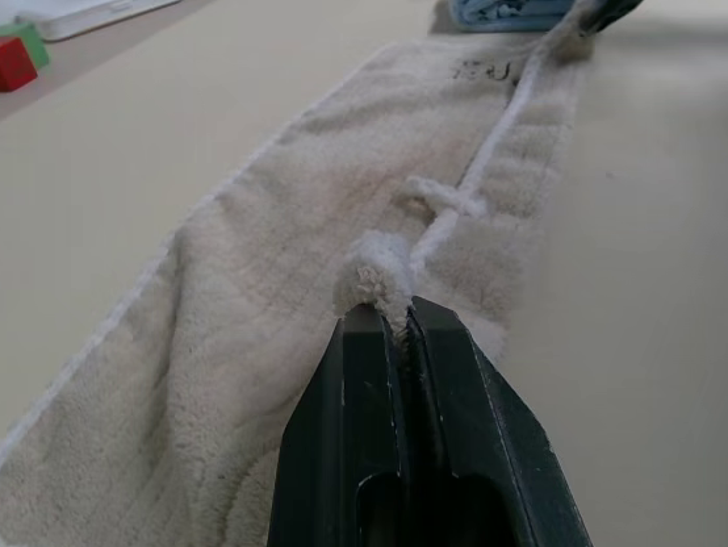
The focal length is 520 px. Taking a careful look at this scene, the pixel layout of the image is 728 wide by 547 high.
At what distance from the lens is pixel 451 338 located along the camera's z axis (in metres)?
0.076

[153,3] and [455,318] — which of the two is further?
[153,3]

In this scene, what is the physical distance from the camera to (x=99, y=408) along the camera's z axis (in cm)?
15.6

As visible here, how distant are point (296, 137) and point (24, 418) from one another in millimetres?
209

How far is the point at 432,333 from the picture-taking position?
0.252ft

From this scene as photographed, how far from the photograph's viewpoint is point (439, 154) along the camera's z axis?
0.271 m

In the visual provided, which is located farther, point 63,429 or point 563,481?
point 63,429

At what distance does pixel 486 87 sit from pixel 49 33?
537 mm

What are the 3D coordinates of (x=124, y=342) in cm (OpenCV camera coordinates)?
(-8.5, 2.5, 18.0)

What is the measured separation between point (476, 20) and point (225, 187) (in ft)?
1.053

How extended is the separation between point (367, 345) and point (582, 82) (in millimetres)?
336

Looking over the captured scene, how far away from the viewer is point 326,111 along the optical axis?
339 millimetres

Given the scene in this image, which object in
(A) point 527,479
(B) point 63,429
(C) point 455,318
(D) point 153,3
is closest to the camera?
(A) point 527,479

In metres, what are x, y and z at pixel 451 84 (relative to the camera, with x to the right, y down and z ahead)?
(0.059, -0.128, 0.352)

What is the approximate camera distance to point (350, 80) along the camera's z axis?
0.387 metres

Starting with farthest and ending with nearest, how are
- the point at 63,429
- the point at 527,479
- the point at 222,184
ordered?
the point at 222,184
the point at 63,429
the point at 527,479

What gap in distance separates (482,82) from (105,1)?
0.518 meters

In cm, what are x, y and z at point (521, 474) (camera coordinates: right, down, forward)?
(1.8, 2.3, 6.0)

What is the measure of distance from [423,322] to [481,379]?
0.046 feet

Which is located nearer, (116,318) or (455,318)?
(455,318)

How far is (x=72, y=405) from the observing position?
160 millimetres

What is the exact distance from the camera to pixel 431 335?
7.6 centimetres

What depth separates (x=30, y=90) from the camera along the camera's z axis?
47.0 centimetres
